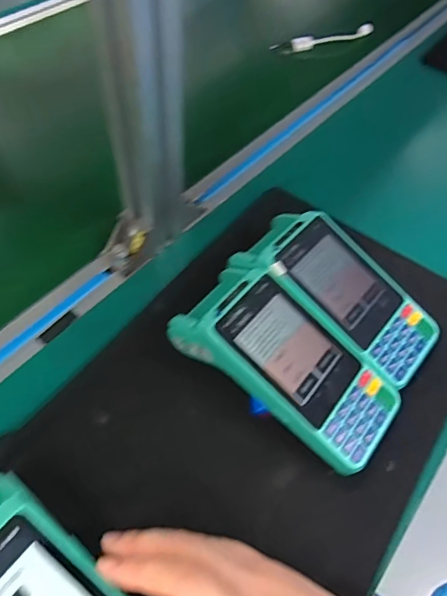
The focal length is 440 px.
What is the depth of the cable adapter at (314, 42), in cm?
68.9
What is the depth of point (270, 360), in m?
0.300
